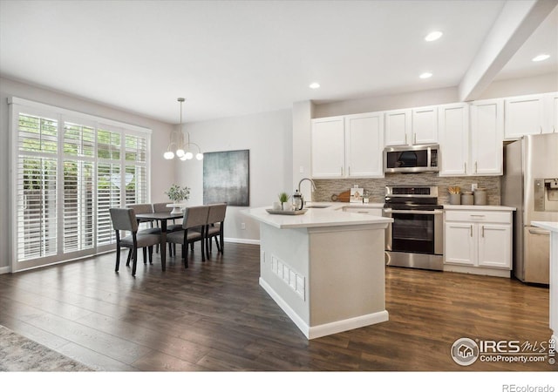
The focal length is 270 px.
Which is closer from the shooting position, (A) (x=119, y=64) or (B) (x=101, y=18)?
(B) (x=101, y=18)

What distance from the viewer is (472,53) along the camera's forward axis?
315cm

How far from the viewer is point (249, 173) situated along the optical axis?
19.1 feet

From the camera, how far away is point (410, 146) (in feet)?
13.6

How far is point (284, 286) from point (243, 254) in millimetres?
2307

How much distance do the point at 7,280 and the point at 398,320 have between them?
15.2 ft

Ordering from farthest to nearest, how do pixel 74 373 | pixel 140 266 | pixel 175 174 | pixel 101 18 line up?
1. pixel 175 174
2. pixel 140 266
3. pixel 101 18
4. pixel 74 373

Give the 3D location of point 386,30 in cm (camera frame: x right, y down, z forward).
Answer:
(108, -166, 270)

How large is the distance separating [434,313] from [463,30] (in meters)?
2.76

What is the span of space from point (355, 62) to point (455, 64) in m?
1.30

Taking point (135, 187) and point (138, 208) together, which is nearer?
point (138, 208)

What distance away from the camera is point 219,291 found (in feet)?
10.1

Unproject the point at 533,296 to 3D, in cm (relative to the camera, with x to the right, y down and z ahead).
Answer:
(271, 107, 289)

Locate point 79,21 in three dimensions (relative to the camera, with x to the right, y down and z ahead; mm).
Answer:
(-1860, -1632, 2527)

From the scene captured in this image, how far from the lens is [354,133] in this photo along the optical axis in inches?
179

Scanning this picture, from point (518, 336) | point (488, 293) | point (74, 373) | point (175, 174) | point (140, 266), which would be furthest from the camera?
point (175, 174)

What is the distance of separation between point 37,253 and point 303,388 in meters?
4.58

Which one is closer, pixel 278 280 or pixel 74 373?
pixel 74 373

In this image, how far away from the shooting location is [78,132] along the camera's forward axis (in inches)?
182

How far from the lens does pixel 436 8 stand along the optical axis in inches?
93.3

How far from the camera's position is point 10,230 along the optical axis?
3.83 meters

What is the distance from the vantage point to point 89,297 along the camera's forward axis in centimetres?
291

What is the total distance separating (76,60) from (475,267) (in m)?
5.77
